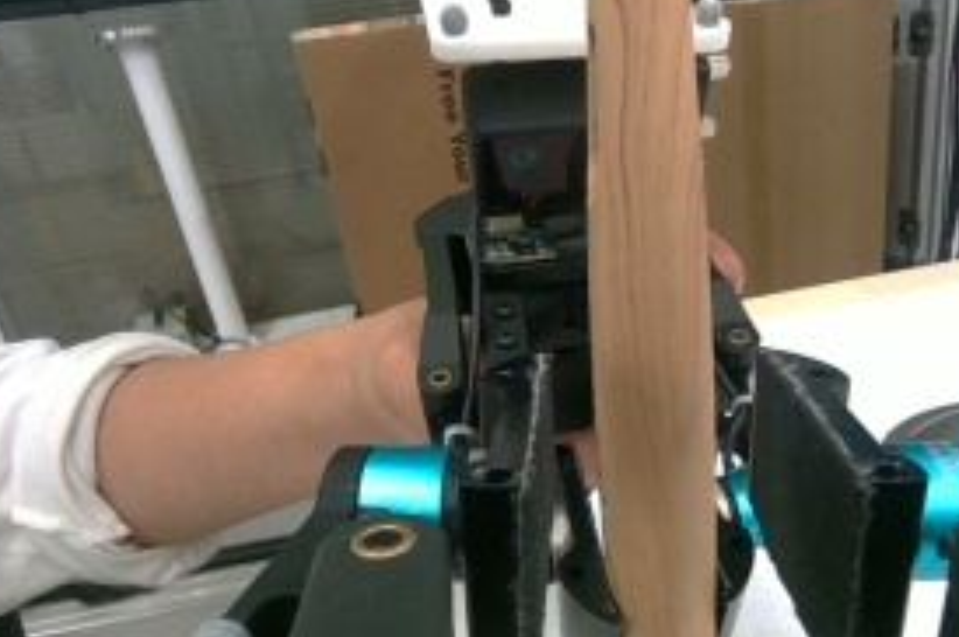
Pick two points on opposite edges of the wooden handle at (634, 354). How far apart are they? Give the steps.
Physical span ≈ 1.6 cm
Edges: (592, 356), (707, 352)
Span in the image = √((707 − 592)² + (356 − 352)²) = 115 px
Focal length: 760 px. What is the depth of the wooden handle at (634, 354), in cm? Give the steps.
Distance = focal length × physical span ÷ span in the image = 760 × 1.6 ÷ 115 = 10.6 cm
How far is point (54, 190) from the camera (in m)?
2.02
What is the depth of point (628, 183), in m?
0.10
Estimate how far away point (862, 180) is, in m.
1.89
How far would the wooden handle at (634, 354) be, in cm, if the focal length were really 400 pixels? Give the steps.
Distance = focal length × physical span ÷ span in the image = 400 × 1.6 ÷ 115 = 5.6 cm
